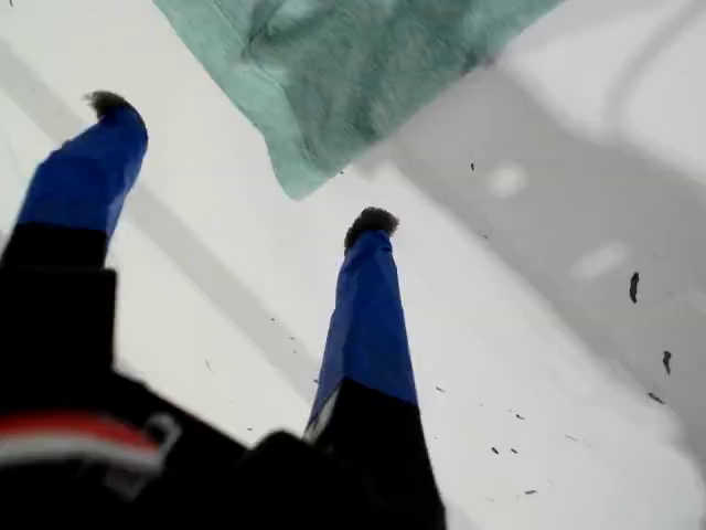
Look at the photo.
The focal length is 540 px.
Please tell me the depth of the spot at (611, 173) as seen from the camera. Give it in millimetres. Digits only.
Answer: 165
